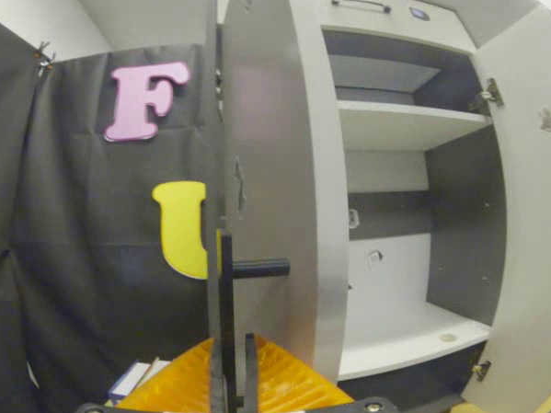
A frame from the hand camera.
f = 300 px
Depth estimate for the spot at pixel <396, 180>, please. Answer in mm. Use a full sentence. From the lens, the spot at pixel <396, 180> is about 334 millimetres away.
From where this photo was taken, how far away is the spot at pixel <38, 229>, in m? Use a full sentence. The z-distance from the camera to the spot at pixel <38, 229> is 0.311 metres.
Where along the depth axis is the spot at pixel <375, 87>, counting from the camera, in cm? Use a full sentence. The camera sees the spot at pixel <375, 87> at a depth of 32.4 centimetres.
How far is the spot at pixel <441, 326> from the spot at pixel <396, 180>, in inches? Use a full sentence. The real-world distance between the spot at pixel <441, 326> and the spot at pixel <396, 180> is approximately 7.8 inches.
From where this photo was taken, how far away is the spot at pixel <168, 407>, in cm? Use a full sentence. The depth of the spot at pixel <168, 407> is 6.7 centimetres.
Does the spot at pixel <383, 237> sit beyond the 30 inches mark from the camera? nope
